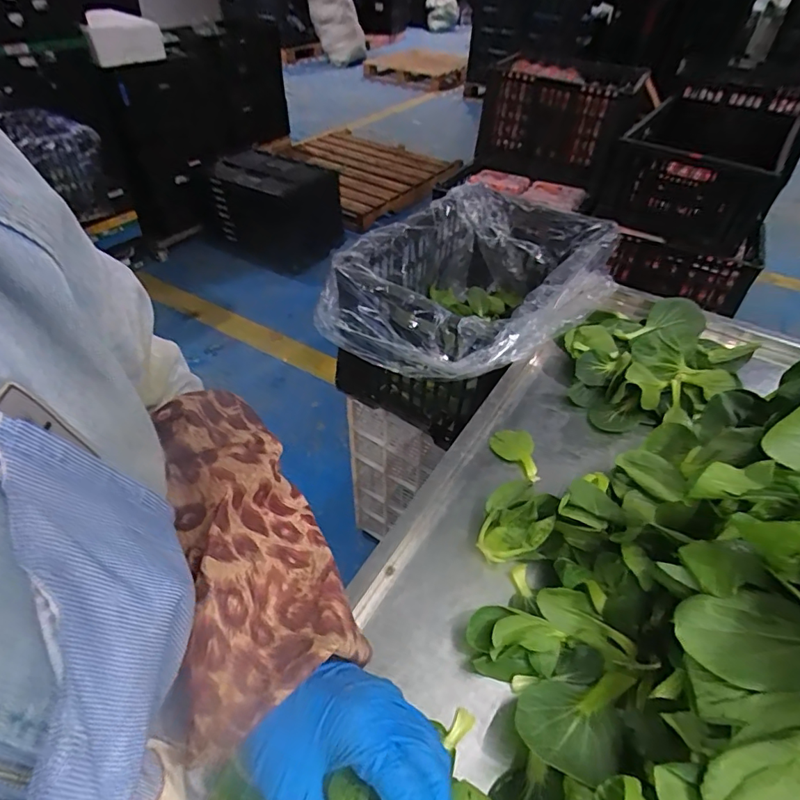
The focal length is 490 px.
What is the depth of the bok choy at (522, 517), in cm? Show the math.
Endpoints: (517, 480), (517, 561)
Actual size ≈ 8.1 cm
Apparent size = 561 - 480 = 81 px
Distance = focal length · actual size / apparent size = 490 · 8.1 / 81 = 49.0 cm
